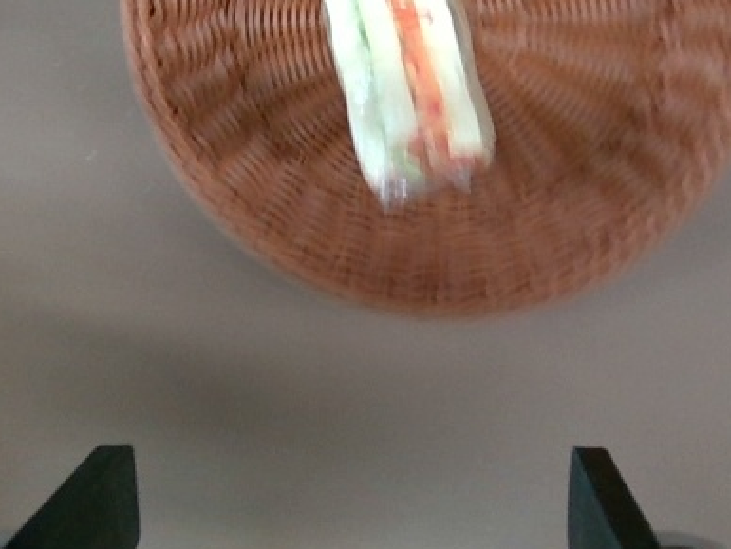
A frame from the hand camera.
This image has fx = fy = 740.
depth diff point 316,441 - point 382,211: 8.5 centimeters
the round brown wicker basket at 637,2 depth from viewpoint: 34.5 centimeters
range to point 583,179: 38.1 centimeters
point 382,211 to the round brown wicker basket at 637,2 straight line: 16.9 centimeters
point 169,154-point 450,56 closer to camera: point 450,56
point 669,466 range from camera: 46.5 centimeters
distance camera to point 699,487: 46.9 centimeters
3D distance between point 450,56 and point 316,441: 29.2 centimeters
